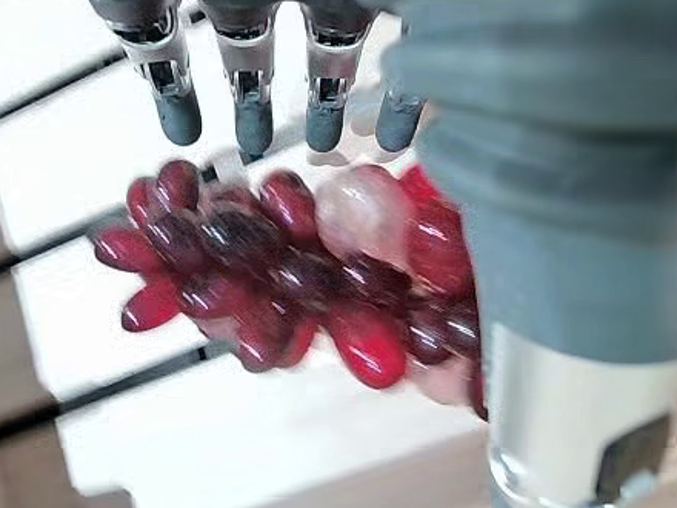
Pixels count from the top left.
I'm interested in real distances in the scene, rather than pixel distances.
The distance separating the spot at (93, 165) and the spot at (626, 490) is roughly 239 millimetres.
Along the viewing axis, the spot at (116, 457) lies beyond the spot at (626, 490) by 131 millimetres.
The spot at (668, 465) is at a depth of 161 millimetres.
